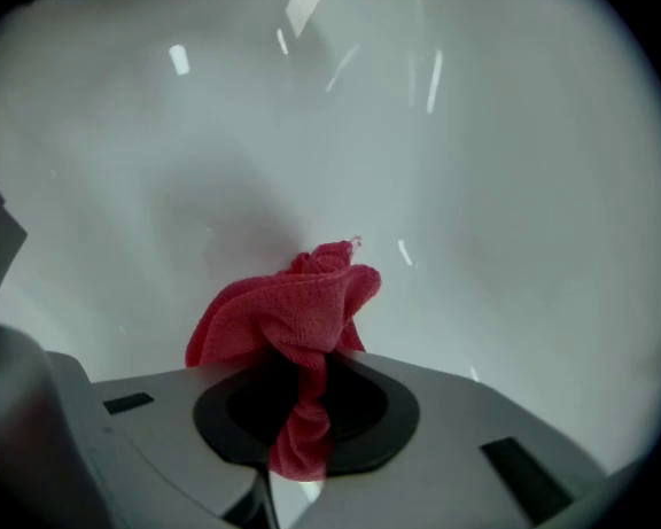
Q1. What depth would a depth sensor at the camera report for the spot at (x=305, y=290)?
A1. About 0.082 metres

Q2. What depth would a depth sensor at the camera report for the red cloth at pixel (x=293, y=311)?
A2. About 0.079 metres

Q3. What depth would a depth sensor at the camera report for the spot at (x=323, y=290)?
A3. About 0.084 metres

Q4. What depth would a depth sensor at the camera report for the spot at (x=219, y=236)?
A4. About 0.140 metres

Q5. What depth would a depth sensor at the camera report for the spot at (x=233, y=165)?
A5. About 0.130 metres

